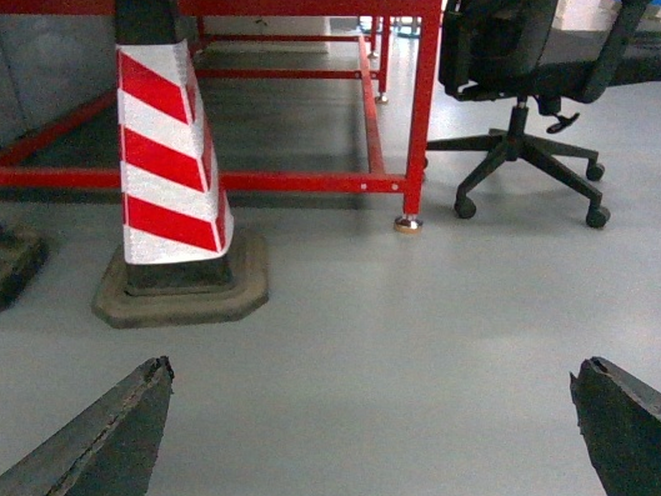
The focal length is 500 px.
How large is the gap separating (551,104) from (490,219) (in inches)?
16.99

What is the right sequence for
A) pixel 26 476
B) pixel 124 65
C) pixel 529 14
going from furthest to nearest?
1. pixel 529 14
2. pixel 124 65
3. pixel 26 476

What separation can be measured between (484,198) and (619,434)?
1560 mm

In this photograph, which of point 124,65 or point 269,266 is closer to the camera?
point 124,65

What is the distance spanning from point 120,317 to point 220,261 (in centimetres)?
22.8

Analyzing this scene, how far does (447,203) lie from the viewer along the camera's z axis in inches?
60.31

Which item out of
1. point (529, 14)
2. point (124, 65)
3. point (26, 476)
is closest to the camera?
point (26, 476)

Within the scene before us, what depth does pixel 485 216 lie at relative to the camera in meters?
1.458

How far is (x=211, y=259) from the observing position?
3.437 ft

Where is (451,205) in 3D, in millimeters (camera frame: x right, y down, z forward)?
(366, -128, 1524)

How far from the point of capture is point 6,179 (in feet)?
4.419

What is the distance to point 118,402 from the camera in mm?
84

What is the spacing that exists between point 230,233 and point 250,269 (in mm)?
95

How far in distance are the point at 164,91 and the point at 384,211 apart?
2.460ft

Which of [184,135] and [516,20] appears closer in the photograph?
[184,135]

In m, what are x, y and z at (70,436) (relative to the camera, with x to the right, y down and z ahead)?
(-0.040, 0.029, 0.076)

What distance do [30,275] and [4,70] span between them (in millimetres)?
910

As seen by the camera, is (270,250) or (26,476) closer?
(26,476)

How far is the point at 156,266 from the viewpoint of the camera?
3.397ft

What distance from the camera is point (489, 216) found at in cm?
145.8

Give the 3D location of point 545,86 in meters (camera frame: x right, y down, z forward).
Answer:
(0.541, -0.406, 1.270)

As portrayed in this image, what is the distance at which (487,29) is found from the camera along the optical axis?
4.423ft

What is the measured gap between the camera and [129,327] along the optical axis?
39.80 inches
